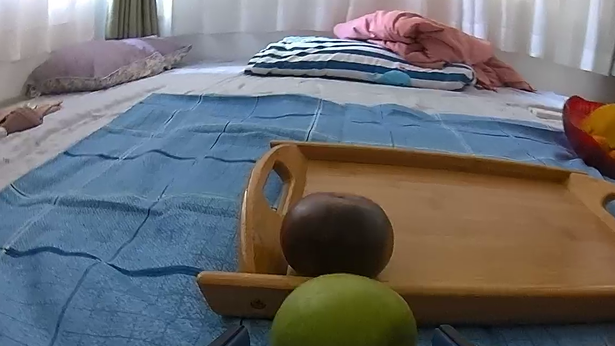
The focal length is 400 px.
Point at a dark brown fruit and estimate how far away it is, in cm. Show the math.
Position in the image: (336, 235)
Endpoints: (279, 234), (393, 236)
Size in pixels = sqrt((393 - 279)^2 + (236 - 234)^2) = 114 px
Physical size ≈ 6.3 cm
Distance from the camera = focal length * physical size / size in pixels = 400 * 6.3 / 114 = 22.1 cm
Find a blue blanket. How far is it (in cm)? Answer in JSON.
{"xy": [92, 239], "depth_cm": 26.8}
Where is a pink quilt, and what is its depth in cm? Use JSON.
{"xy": [421, 35], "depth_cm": 111.5}
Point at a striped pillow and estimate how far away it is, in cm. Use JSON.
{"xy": [357, 62], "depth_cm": 112.4}
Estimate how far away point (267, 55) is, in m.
1.20
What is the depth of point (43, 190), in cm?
33.1
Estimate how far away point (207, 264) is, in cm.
24.6
